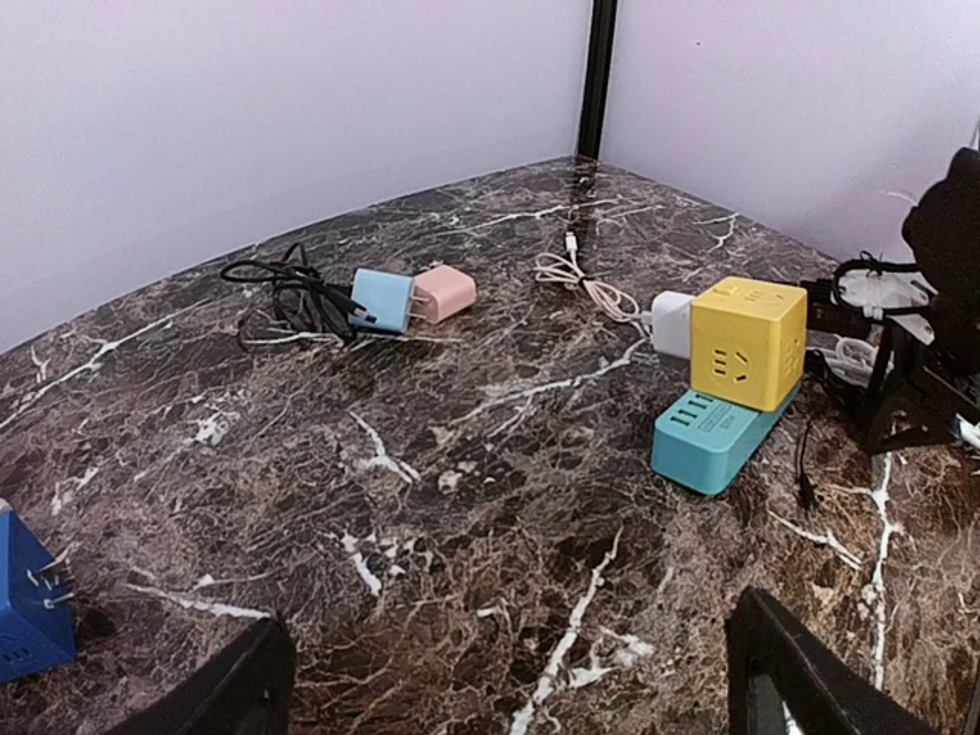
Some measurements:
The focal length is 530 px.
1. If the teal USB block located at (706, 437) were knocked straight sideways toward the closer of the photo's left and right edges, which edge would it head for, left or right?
Right.
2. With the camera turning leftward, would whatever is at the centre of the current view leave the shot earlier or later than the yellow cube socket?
Later.
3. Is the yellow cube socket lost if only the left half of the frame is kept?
Yes.
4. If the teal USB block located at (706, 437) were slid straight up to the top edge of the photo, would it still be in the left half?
No.
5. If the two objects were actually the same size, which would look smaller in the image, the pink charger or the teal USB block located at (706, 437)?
The pink charger.
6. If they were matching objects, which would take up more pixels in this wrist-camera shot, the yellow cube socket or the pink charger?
The yellow cube socket.
